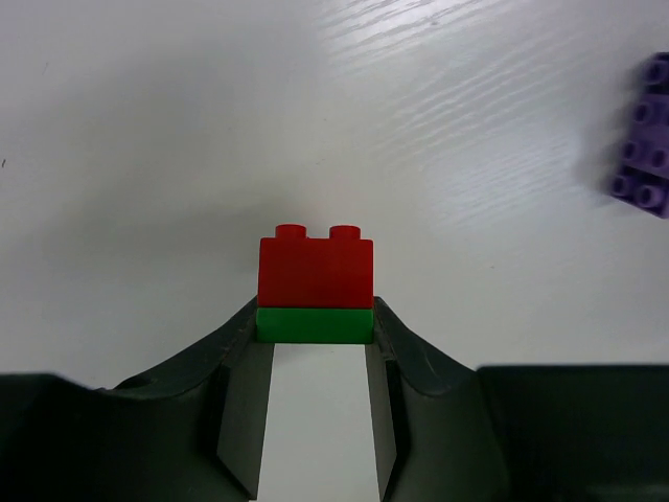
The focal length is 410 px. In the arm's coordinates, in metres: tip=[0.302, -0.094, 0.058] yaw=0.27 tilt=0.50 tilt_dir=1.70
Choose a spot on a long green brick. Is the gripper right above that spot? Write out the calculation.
Long green brick: at (279, 324)
Going straight down, the gripper lands at: (315, 251)
Gap right in the image ≈ -0.012 m
Gap up in the image ≈ 0.013 m, after correcting for the viewing angle (in raw pixels, the point is below the landing spot)
Image right, in the arm's axes = (cos(yaw), sin(yaw)) = (cos(0.27), sin(0.27)) = (0.964, 0.267)
Image up, in the arm's axes = (-sin(yaw), cos(yaw)) = (-0.267, 0.964)
Move = gap right × image right + gap up × image up = -0.012 × (0.964, 0.267) + 0.013 × (-0.267, 0.964) = (-0.015, 0.009) m
New position = tip + move = (0.302, -0.094) + (-0.015, 0.009) = (0.287, -0.085) m
Length of the move = √((-0.015)² + 0.009²) = 0.017 m
Lined up (within 0.02 m)? 0.017 < 0.02, so yes
